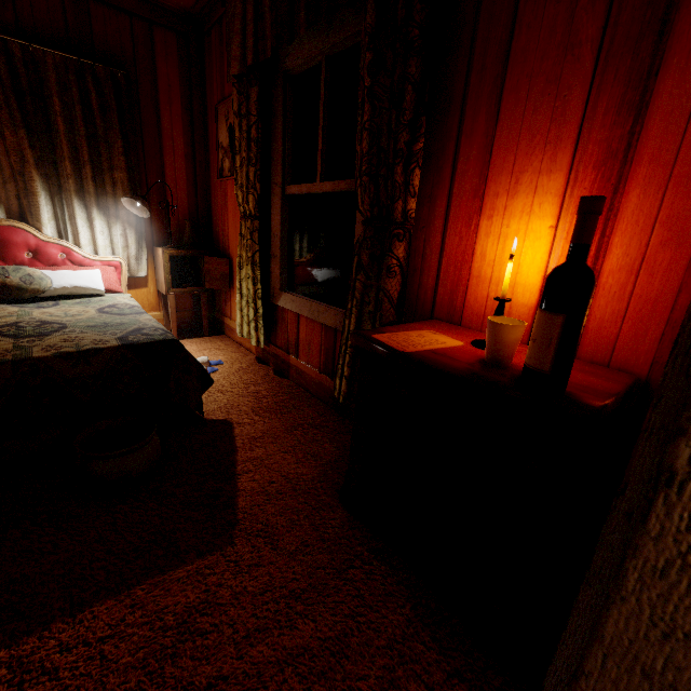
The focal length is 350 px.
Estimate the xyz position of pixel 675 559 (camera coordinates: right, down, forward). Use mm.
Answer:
(517, 336, 541)

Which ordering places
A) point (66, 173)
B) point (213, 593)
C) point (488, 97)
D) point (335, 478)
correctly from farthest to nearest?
point (66, 173), point (335, 478), point (488, 97), point (213, 593)

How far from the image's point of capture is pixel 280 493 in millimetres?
1615

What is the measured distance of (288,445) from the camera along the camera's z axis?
6.50 ft

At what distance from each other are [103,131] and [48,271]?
129 centimetres

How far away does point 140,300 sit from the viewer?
3580mm

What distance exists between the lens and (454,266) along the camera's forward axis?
1.53 m

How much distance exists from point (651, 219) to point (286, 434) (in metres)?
1.88

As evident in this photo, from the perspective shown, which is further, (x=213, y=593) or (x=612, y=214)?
(x=213, y=593)

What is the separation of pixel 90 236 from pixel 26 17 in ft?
5.13

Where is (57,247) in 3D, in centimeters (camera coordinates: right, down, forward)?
(-244, -83, 292)

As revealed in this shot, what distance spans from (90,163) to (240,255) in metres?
1.53

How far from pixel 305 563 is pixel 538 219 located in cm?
152

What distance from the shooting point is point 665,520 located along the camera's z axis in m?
0.54

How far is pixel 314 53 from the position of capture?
203cm

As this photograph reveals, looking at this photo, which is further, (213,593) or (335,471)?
(335,471)

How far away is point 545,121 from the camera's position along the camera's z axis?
1.18m

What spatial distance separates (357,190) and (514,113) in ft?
2.38

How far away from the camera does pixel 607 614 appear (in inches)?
24.7

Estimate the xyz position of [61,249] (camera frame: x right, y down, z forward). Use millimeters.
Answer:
(-2420, -813, 2939)

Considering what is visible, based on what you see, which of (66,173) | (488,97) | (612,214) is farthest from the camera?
(66,173)

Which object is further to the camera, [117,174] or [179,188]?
[179,188]

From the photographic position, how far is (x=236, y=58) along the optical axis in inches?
90.3
